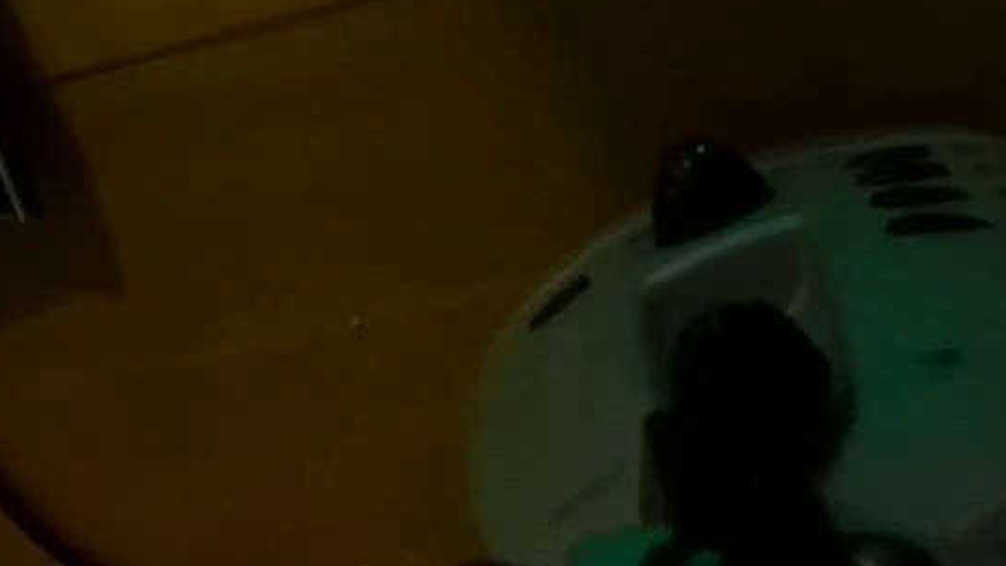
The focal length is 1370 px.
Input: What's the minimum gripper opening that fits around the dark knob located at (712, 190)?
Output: I'd estimate 2.0 centimeters.
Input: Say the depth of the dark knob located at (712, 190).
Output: The depth is 25.9 centimeters.
